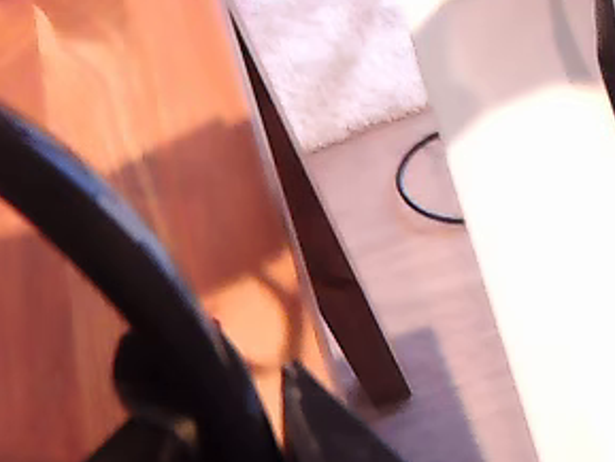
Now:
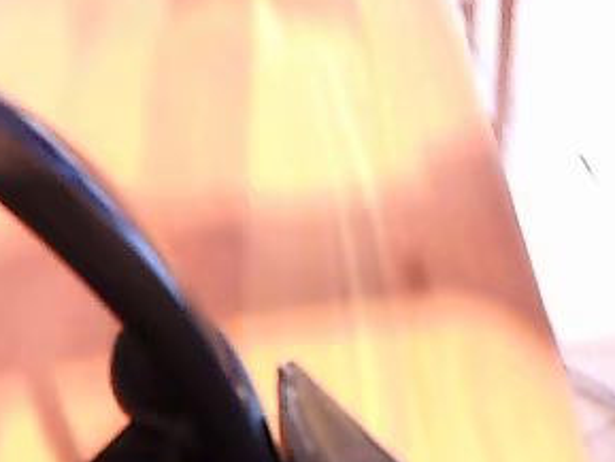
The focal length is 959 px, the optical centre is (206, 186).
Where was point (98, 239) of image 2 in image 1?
moved
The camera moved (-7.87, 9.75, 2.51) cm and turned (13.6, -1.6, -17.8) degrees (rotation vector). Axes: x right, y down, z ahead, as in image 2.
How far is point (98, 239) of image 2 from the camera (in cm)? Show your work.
Match in image 1: it moved, so can't triangulate
Estimated depth ≈ 9.5 cm
